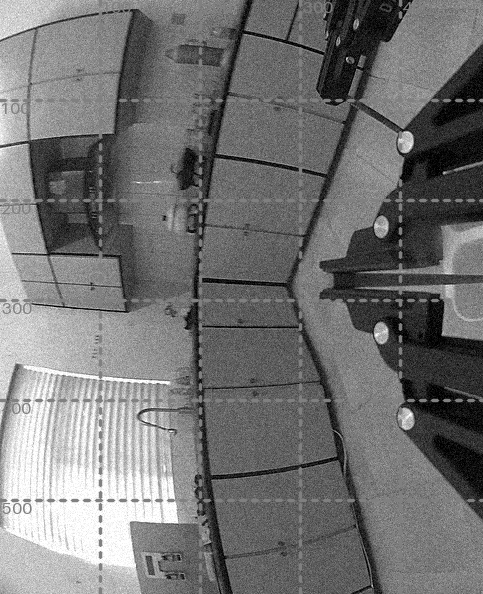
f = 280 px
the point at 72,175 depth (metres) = 1.5
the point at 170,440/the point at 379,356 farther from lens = point at 170,440
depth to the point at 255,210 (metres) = 1.7
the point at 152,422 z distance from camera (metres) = 1.8
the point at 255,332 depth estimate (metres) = 1.8
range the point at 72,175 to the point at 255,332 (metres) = 1.7
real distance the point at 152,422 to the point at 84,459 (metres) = 0.6
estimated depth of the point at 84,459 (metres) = 1.4
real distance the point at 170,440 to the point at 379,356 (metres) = 1.5
